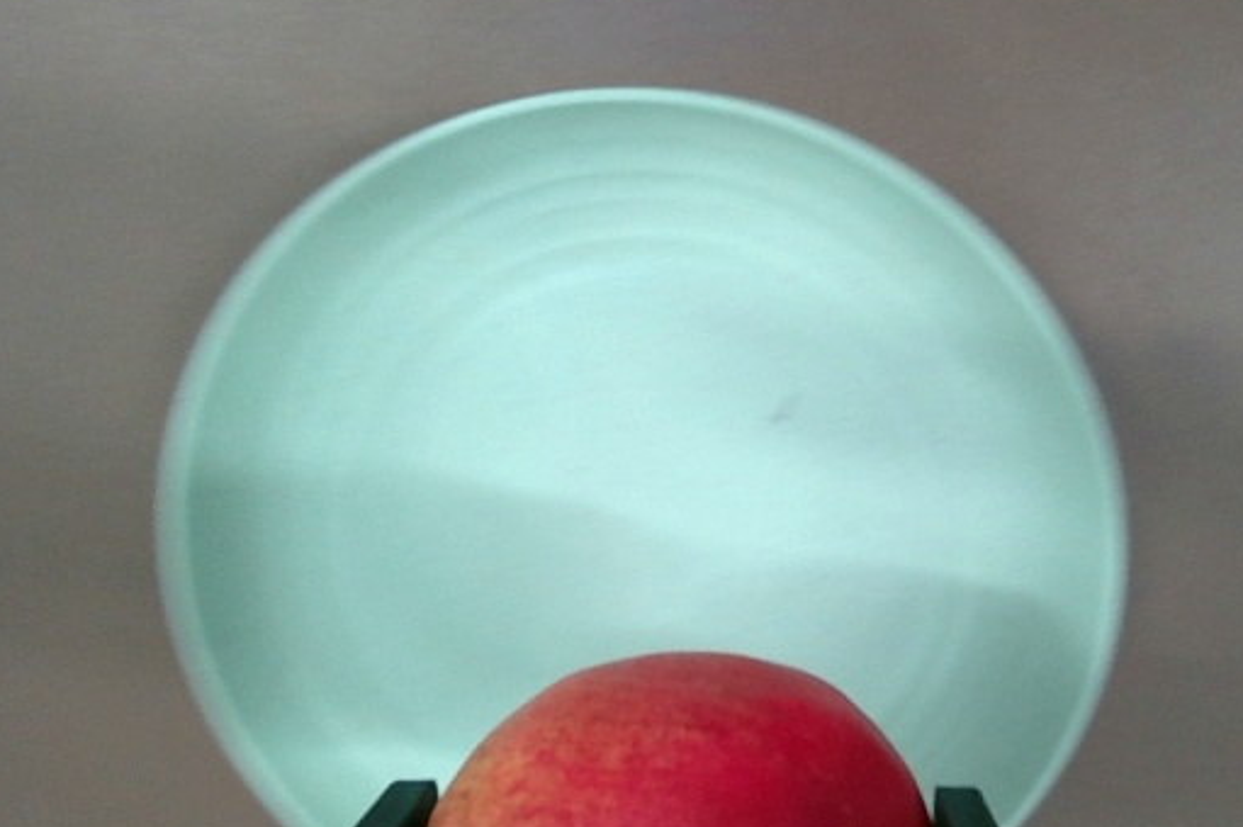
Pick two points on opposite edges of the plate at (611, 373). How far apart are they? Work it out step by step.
Physical size ≈ 22.2 cm
Edge pixels: (159, 481), (1112, 450)
Apparent size = √((1112 - 159)² + (481 - 450)²) = 954 px
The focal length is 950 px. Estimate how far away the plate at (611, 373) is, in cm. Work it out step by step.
Depth = focal length · physical size / apparent size = 950 · 22.2 / 954 = 22.1 cm
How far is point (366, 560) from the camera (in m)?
0.242
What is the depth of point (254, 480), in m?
0.230
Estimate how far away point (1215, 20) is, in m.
0.211
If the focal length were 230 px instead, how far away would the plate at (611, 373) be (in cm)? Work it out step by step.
Depth = focal length · physical size / apparent size = 230 · 22.2 / 954 = 5.4 cm
